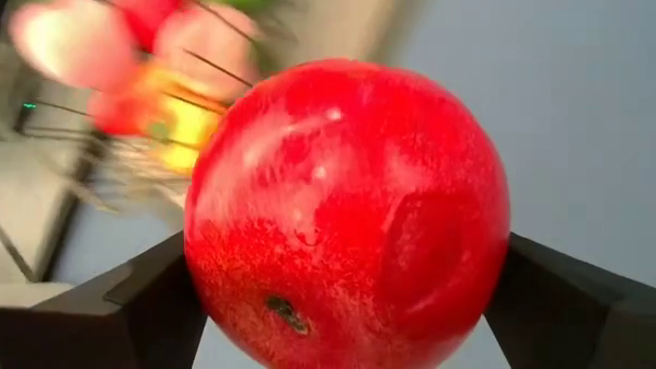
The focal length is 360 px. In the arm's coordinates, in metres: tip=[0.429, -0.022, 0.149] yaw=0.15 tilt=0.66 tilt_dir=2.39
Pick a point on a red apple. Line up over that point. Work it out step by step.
Red apple: pixel (349, 216)
Where the gripper would land: (341, 237)
Gap right in the picture: about 0.019 m
Gap up in the picture: about 0.005 m
Picture right, in the arm's axes = (cos(yaw), sin(yaw)) = (cos(0.15), sin(0.15)) = (0.989, 0.149)
Picture up, in the arm's axes = (-sin(yaw), cos(yaw)) = (-0.149, 0.989)
Move = gap right * picture right + gap up * picture up = 0.019 * (0.989, 0.149) + 0.005 * (-0.149, 0.989) = (0.018, 0.008) m
Goal = tip + move = (0.429, -0.022) + (0.018, 0.008) = (0.447, -0.014) m
Length of the move = sqrt(0.018^2 + 0.008^2) = 0.01970 m
Lined up before moving (within 0.02 m)? 0.01970 < 0.02, so yes
